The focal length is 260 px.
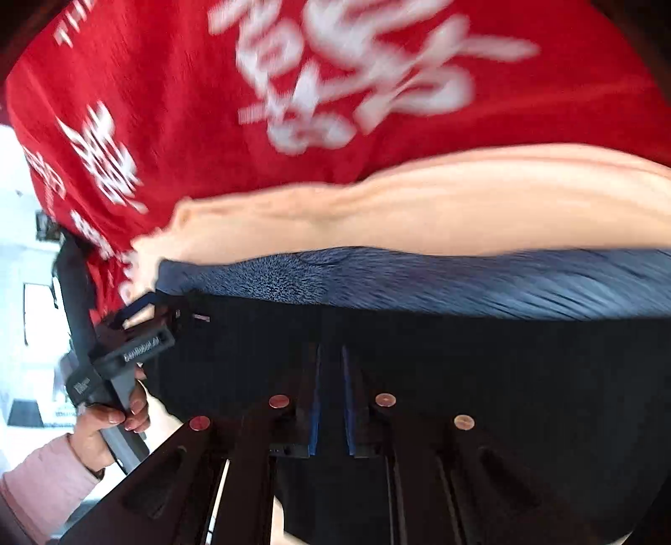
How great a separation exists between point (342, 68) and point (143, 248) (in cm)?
52.8

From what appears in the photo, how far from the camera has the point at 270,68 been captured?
0.12m

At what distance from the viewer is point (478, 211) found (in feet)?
0.43

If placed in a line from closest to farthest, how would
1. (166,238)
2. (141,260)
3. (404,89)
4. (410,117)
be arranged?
(404,89)
(410,117)
(166,238)
(141,260)

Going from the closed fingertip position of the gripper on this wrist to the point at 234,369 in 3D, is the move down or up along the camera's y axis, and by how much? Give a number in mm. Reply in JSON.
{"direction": "down", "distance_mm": 38}

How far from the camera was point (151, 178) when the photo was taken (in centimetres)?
26.6

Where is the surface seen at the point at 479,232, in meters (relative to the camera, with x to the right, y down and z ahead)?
(0.088, -0.032, 0.131)

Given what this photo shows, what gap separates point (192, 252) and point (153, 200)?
4.93 inches

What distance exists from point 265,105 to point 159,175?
0.687 ft

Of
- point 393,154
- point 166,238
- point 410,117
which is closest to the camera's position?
point 410,117

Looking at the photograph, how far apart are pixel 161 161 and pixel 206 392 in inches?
10.50

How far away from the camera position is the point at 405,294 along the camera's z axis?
0.506 feet

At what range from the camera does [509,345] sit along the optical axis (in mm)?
119

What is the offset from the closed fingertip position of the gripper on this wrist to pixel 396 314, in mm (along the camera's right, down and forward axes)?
(41, -19, 28)

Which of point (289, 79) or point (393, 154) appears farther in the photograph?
point (393, 154)

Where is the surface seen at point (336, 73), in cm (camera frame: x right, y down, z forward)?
(0.4, -12.6, 11.4)

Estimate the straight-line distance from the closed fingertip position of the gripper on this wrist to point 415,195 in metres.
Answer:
0.12

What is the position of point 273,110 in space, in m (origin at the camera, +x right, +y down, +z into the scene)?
(-0.041, -0.127, 0.152)

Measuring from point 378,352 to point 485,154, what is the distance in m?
0.14

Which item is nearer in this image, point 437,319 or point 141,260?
point 437,319

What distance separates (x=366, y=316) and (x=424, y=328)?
0.127ft

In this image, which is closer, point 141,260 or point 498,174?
point 498,174

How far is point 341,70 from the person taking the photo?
4.36 inches

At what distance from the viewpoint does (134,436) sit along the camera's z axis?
0.19m

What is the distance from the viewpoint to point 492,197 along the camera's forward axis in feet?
0.41

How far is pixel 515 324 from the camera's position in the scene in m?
0.12

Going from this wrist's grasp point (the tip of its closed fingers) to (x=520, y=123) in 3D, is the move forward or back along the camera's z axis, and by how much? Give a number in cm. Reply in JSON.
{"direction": "back", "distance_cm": 2.5}
